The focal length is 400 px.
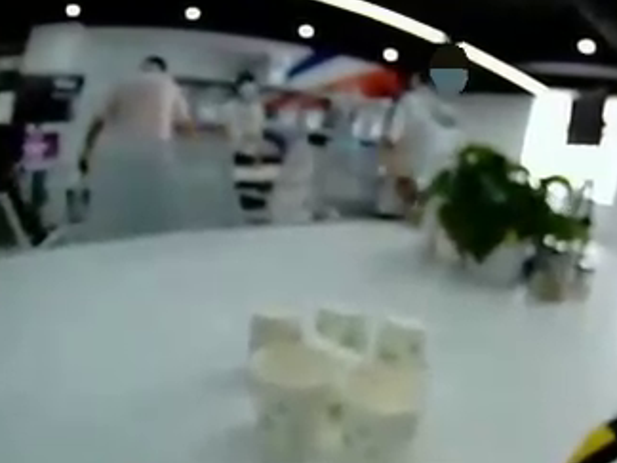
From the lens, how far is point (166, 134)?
92.14 inches

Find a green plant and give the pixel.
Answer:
[496,201]

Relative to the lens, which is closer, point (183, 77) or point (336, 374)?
point (336, 374)

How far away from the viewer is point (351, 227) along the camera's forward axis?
4.328 ft

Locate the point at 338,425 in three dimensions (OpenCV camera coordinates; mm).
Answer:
(23, 182, 354)

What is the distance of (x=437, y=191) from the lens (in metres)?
0.90

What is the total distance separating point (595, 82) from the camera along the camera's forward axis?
424.8 centimetres

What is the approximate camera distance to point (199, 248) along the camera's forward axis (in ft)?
3.13

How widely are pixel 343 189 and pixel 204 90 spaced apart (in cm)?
297.4

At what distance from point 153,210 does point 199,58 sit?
430.4 centimetres

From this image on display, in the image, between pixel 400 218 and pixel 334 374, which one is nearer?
pixel 334 374

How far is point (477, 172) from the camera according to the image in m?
0.79

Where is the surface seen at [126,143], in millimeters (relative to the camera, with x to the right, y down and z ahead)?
(-518, -259, 1046)

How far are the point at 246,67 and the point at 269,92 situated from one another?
47.2cm

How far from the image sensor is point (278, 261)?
87.8 centimetres

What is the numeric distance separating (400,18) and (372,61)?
1937mm

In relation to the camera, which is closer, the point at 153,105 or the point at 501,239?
the point at 501,239

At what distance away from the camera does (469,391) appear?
41.7cm
